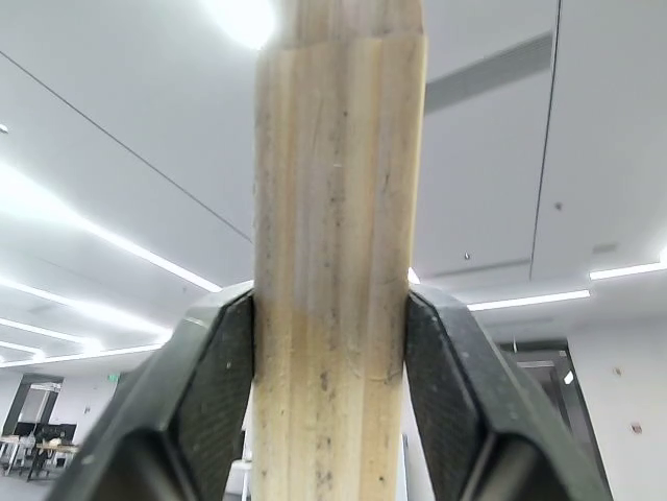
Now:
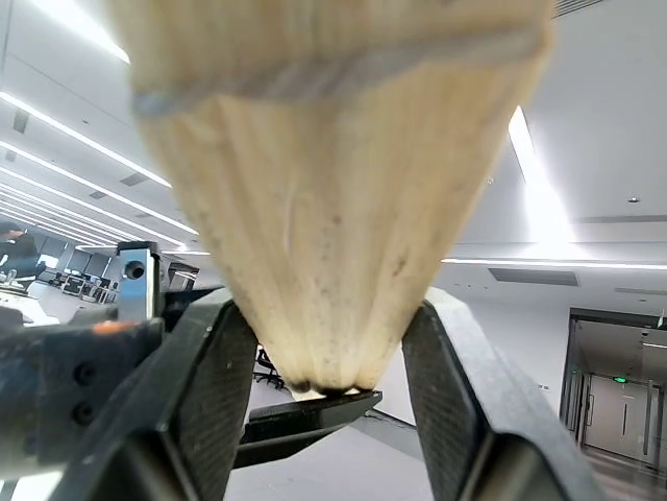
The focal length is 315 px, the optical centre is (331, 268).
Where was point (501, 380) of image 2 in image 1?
on the gripper
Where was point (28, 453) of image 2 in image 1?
out of view
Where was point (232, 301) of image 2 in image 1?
on the gripper
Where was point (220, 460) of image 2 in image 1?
on the gripper
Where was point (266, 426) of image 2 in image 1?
out of view
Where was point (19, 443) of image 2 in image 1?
out of view
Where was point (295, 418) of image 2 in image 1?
out of view
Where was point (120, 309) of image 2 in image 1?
out of view
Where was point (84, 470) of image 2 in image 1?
on the gripper
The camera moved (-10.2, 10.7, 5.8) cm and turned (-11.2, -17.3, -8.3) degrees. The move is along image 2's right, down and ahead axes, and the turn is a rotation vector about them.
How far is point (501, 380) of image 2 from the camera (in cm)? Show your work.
In image 1: it moves with the camera, so can't triangulate
Depth ≈ 6.0 cm
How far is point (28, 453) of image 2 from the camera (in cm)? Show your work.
In image 1: out of view, so can't triangulate
Depth ≈ 9.8 cm
